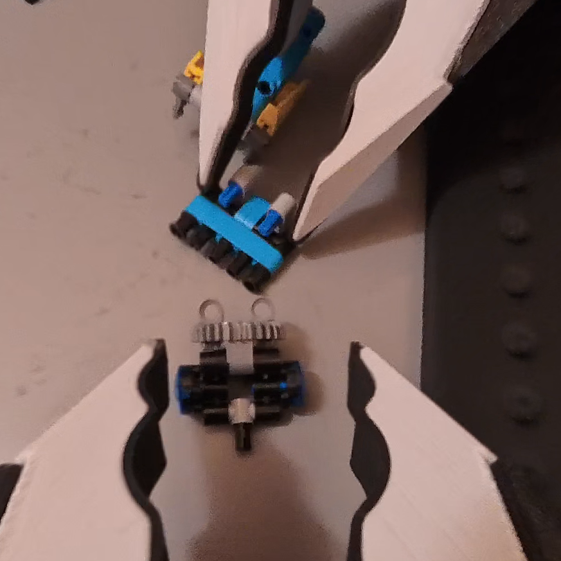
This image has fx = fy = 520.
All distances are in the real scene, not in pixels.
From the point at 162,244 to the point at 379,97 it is nine centimetres.
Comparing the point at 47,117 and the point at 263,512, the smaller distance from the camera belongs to the point at 263,512.
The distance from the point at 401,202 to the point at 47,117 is fourteen centimetres.
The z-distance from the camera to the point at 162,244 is twenty centimetres.
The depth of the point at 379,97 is seventeen centimetres.
